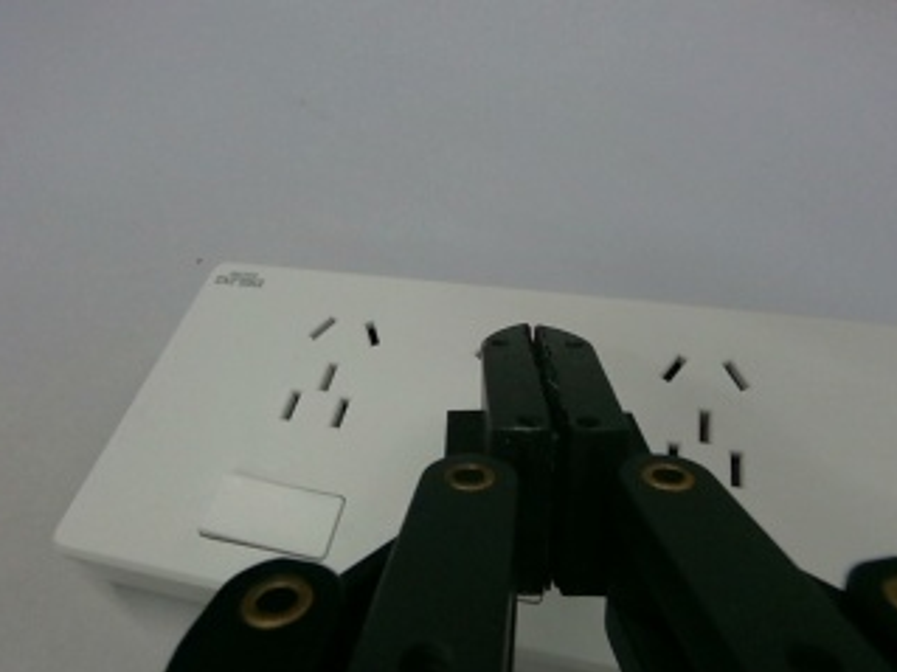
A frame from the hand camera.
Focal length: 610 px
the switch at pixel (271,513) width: 1.4 cm.
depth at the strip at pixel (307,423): 14.2 cm.
